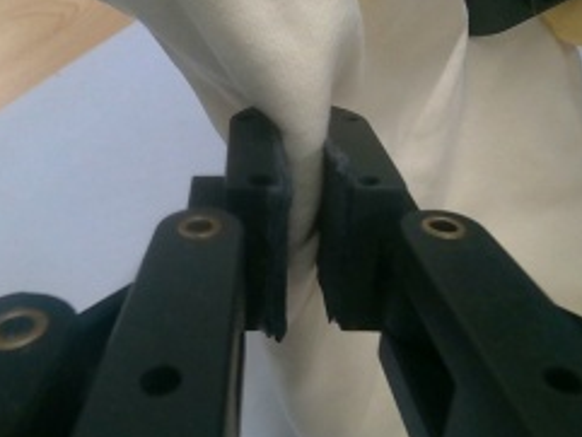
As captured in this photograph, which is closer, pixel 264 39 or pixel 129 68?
pixel 264 39

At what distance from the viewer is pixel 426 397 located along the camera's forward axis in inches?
2.98

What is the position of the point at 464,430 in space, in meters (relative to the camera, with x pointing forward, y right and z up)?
(0.061, 0.020, -0.024)

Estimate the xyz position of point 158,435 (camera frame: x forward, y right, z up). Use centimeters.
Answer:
(4.7, -1.2, -2.0)

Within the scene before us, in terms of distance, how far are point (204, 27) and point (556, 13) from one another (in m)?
0.136

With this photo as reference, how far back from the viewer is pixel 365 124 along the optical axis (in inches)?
4.19

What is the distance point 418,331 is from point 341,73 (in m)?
0.057

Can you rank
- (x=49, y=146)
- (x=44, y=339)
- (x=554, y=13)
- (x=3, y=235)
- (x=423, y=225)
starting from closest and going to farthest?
(x=44, y=339)
(x=423, y=225)
(x=554, y=13)
(x=3, y=235)
(x=49, y=146)

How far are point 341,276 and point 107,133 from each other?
19.4cm

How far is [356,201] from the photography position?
8.4 centimetres

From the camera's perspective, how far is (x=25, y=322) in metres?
0.062

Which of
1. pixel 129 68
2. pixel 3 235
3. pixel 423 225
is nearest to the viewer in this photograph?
pixel 423 225

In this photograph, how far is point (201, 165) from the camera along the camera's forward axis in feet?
0.818

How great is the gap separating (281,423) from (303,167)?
0.422 feet

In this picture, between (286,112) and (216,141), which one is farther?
(216,141)

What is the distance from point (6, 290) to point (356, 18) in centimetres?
17.6

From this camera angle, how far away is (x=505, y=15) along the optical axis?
0.499 ft

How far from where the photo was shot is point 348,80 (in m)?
0.116

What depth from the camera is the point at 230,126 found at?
0.326 feet

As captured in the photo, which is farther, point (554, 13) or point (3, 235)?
point (3, 235)

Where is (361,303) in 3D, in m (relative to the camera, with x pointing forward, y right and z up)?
(0.090, 0.012, -0.014)

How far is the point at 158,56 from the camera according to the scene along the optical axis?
0.278 metres

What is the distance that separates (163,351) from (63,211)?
190 millimetres
